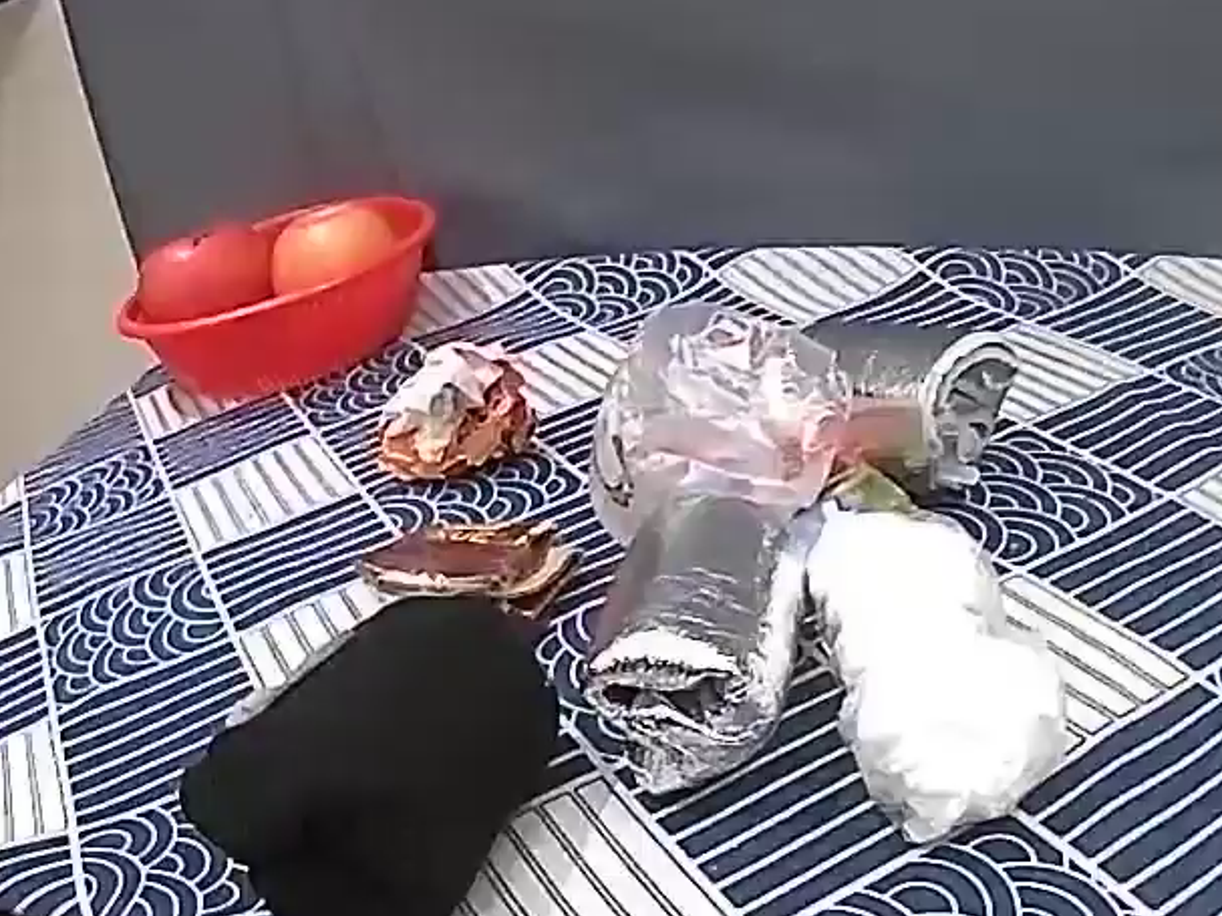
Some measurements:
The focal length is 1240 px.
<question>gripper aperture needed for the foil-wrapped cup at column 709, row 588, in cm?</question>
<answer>Looks like 5.0 cm.</answer>
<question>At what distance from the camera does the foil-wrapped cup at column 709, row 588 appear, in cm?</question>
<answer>Somewhere near 31.8 cm.</answer>
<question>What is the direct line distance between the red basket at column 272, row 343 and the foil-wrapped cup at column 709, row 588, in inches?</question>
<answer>That's roughly 14.4 in.</answer>
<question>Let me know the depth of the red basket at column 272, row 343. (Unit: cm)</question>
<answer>About 57.3 cm.</answer>
